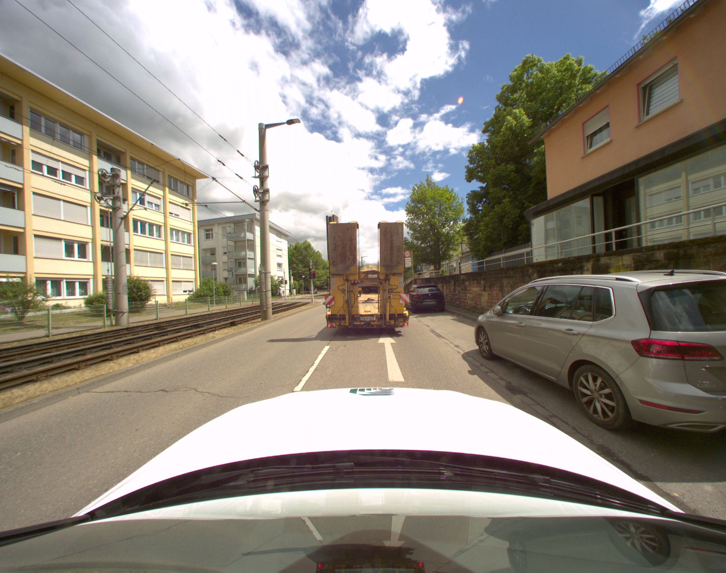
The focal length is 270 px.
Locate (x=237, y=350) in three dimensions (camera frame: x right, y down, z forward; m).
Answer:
(-3.25, 1.61, 6.77)

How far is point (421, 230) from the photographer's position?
80.6 feet

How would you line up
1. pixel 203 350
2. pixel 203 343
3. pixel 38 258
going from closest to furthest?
1. pixel 203 350
2. pixel 203 343
3. pixel 38 258

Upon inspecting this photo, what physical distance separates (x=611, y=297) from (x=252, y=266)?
4732 centimetres

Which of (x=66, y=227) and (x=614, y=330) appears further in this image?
(x=66, y=227)

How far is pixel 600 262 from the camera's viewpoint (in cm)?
564

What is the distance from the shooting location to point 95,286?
2006 centimetres

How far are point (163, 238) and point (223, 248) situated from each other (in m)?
21.6

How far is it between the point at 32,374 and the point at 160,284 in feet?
79.8

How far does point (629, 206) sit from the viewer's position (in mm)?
9198

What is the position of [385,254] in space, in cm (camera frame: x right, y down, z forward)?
(53, -92, 826)

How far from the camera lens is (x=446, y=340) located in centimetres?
740

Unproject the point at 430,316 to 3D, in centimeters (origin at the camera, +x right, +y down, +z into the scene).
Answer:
(293, 148, 1268)

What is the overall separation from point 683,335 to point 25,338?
56.1 feet

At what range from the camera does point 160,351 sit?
23.1 ft

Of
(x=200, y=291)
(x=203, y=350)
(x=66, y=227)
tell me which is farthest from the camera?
(x=200, y=291)

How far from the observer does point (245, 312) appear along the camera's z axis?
20.3 metres

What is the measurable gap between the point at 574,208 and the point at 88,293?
3000 centimetres

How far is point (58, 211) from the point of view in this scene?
717 inches

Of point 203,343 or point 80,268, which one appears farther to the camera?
point 80,268

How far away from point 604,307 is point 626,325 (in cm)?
27

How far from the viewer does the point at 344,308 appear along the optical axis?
8.55 m

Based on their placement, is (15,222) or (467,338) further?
(15,222)
